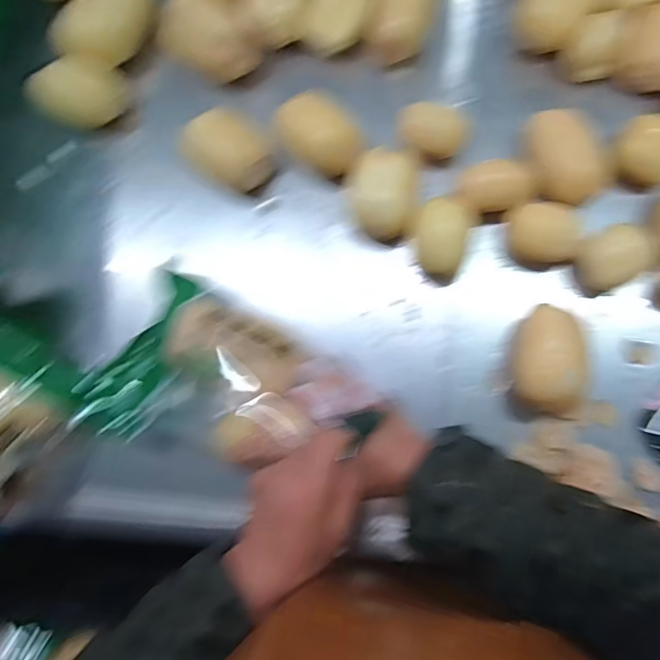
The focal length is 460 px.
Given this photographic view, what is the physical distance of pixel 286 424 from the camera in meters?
0.439

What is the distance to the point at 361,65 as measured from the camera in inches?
22.74

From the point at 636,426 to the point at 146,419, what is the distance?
20.41 inches

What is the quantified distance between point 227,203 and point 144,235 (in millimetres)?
110

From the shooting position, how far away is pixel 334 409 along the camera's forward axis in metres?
0.423

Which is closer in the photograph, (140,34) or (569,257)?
(569,257)

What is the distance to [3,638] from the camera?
550mm

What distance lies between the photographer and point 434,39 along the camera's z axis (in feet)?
1.818

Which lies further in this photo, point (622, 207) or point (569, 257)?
point (622, 207)

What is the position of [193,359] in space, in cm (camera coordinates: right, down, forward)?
(-12.7, 2.5, 49.2)

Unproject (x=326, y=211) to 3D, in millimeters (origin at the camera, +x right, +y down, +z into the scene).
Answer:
(1, -145, 556)

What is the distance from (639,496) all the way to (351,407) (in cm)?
32.1

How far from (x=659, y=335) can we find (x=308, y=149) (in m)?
0.444

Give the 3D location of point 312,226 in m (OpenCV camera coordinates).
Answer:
(-0.016, -0.126, 0.558)

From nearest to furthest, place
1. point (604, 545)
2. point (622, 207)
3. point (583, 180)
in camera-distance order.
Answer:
point (604, 545)
point (583, 180)
point (622, 207)

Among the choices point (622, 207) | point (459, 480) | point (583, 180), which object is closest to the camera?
point (459, 480)

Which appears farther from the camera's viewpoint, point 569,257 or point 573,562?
point 569,257

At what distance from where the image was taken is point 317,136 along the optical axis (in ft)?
1.655

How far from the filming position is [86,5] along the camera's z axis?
1.886ft

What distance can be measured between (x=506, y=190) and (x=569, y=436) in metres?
0.271

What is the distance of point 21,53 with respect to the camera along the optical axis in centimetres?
68.6

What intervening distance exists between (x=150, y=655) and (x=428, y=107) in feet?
1.709

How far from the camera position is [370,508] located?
1.923 ft
